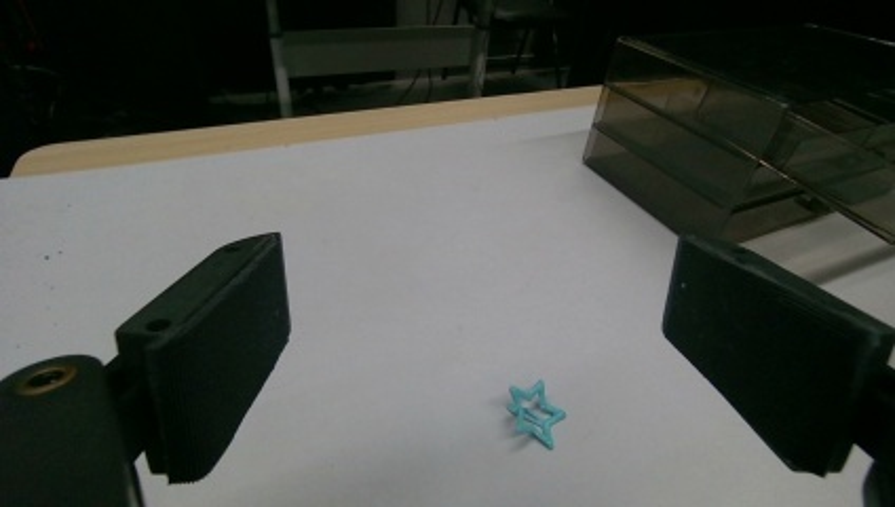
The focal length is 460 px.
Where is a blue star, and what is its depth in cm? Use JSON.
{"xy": [535, 415], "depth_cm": 20.4}
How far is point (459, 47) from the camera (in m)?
1.15
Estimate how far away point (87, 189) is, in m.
0.31
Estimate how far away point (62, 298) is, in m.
0.24
